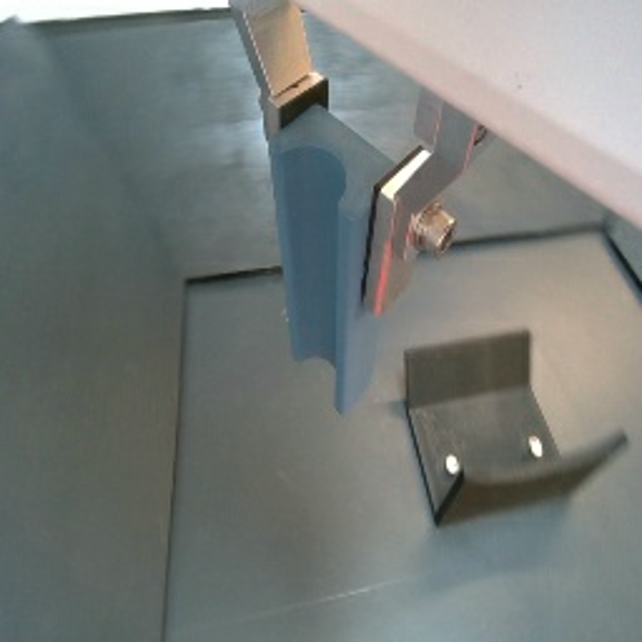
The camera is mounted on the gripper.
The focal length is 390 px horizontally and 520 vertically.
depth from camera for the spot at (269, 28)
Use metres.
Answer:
0.119 metres
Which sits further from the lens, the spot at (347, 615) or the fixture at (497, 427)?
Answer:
The fixture at (497, 427)
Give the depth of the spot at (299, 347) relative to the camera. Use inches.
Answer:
7.7 inches
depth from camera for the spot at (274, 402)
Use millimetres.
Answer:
362 millimetres
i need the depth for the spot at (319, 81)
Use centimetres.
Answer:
13.4 centimetres
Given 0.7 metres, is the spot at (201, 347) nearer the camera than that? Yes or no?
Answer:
Yes
